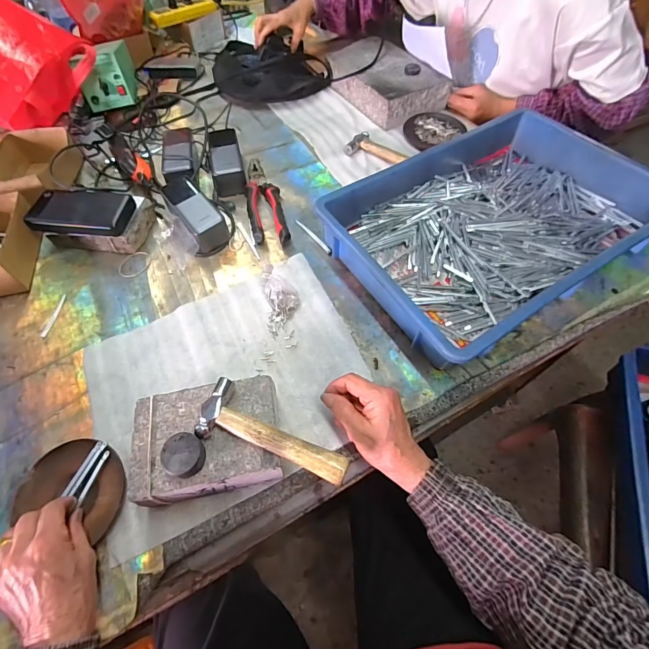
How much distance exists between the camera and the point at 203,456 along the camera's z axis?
36.9 centimetres

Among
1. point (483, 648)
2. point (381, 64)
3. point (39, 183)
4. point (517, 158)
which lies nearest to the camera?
point (483, 648)

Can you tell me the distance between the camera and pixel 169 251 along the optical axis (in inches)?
22.73

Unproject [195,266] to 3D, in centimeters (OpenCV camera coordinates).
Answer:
(-20.4, -9.2, 56.9)

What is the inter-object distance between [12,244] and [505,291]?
2.324 ft

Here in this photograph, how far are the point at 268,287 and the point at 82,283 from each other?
29.1 centimetres

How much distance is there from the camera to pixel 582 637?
12.43 inches

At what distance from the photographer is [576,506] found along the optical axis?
0.61 metres

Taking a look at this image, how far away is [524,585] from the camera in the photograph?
330 mm

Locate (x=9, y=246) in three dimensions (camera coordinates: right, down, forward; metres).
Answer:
(-0.462, -0.114, 0.505)

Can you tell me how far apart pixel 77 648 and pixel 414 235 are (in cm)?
58.9

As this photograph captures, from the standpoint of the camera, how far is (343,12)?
2.834ft

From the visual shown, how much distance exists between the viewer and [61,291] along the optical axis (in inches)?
21.07

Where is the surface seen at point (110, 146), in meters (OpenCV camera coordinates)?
(-0.417, -0.345, 0.674)

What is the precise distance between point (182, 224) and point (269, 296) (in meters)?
0.18

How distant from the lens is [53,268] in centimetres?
55.8

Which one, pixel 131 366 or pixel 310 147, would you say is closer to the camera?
pixel 131 366

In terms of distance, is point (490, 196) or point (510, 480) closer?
point (490, 196)

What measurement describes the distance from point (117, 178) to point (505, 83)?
2.638 feet

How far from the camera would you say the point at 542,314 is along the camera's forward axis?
53.5cm

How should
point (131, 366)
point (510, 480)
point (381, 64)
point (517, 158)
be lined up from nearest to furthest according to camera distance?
point (131, 366) < point (517, 158) < point (381, 64) < point (510, 480)

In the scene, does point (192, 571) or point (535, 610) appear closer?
point (535, 610)

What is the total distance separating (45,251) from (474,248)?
676 millimetres
